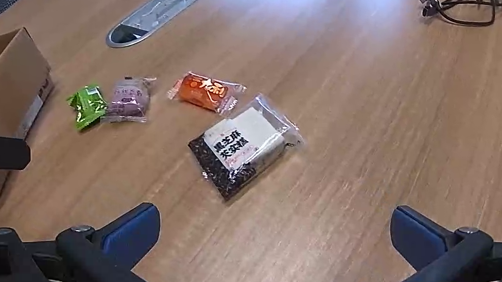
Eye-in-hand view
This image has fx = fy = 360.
1. Which side of the green snack wrapper seen at <89, 105> do I nudge, right or left, so it ends up closer to the middle of the image?
left
2. If this photo were printed as a transparency, would the cardboard box seen at <3, 72> appear on the left or right when viewed face-down?
right
3. From the camera's view, to catch the green snack wrapper seen at <89, 105> before it topples sideways into the orange biscuit pack seen at <219, 96>, put the support on its left or right side?
right
